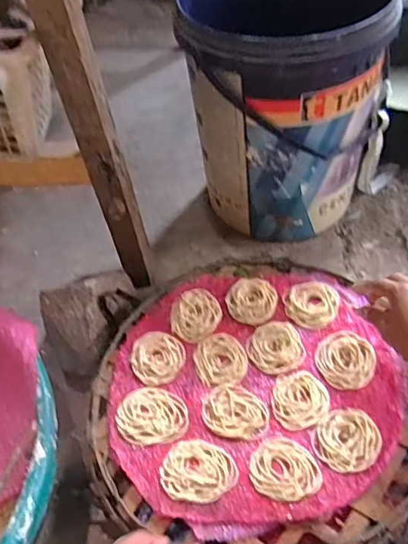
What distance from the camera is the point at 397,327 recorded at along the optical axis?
53.1 centimetres

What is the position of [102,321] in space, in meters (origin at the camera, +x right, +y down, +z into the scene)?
(-0.141, 0.069, 0.715)

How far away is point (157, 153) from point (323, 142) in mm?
450

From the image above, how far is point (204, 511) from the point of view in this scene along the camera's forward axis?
517 millimetres

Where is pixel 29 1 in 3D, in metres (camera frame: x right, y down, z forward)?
(-0.178, -0.276, 0.538)

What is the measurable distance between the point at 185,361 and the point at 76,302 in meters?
0.178

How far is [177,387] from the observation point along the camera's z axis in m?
0.625

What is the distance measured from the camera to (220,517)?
1.682 feet

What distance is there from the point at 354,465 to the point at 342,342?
15.6cm

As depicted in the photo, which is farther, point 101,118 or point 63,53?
point 101,118

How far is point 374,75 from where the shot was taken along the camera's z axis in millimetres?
719

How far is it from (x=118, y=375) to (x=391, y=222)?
0.590 m

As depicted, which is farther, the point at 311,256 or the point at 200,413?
the point at 311,256

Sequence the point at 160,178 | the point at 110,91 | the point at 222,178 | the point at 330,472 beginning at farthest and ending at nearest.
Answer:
the point at 110,91
the point at 160,178
the point at 222,178
the point at 330,472

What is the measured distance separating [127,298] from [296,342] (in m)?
0.254

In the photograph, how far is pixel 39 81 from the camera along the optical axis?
70.4cm

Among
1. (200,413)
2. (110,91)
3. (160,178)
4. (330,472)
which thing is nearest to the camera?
(330,472)

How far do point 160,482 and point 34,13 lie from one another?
20.00 inches

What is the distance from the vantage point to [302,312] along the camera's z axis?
67.5 centimetres

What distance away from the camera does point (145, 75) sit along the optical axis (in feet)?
4.229

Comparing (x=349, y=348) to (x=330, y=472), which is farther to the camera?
(x=349, y=348)

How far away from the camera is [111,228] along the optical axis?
78.5cm

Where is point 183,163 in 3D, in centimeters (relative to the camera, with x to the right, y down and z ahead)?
(-4.2, -22.5, 107.5)
